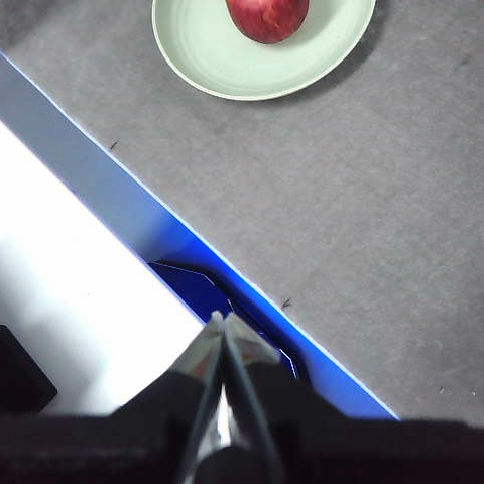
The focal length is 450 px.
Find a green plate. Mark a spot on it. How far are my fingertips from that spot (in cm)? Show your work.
Where the fingertips would meet: pixel (224, 328), depth ≈ 13.4 cm
Green plate: pixel (247, 61), depth ≈ 42.4 cm
Forward = object depth - fingertip depth = 42.4 - 13.4 = 29.0 cm
Right of the fingertips ≈ 2.1 cm
Down from the fingertips ≈ -19.3 cm
Total distance = √(forward² + right² + down²) = √(29.0² + 2.1² + (-19.3)²) = 34.9 cm
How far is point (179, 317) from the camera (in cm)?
38.3
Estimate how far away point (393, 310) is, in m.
0.353
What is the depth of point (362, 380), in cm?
34.8
